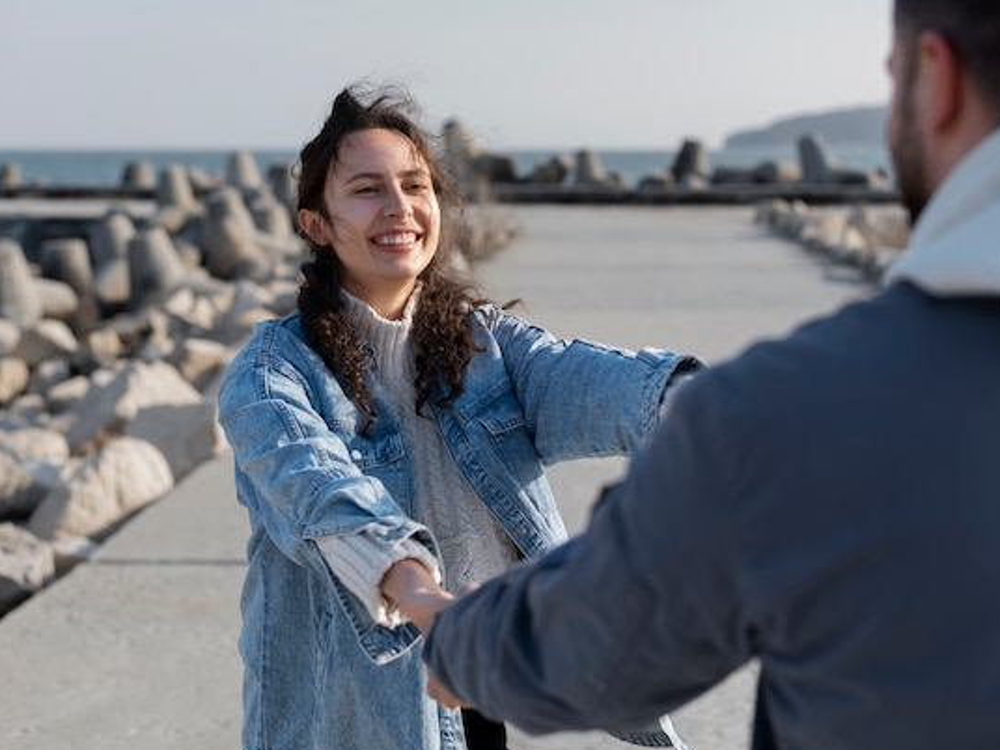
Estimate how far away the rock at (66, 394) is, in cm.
1102.7
